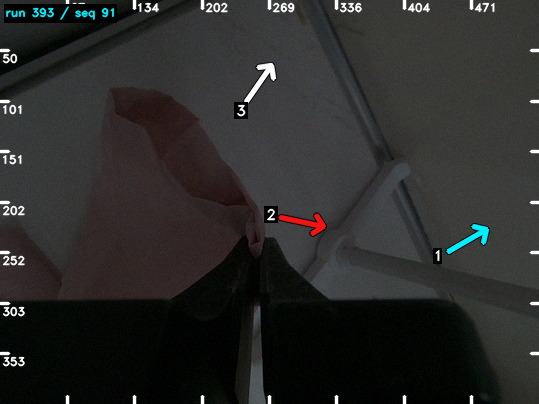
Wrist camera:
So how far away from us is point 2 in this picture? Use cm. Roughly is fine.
about 46 cm
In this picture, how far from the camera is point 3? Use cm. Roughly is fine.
about 40 cm
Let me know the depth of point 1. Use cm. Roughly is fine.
about 46 cm
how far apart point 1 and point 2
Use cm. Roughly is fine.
about 23 cm
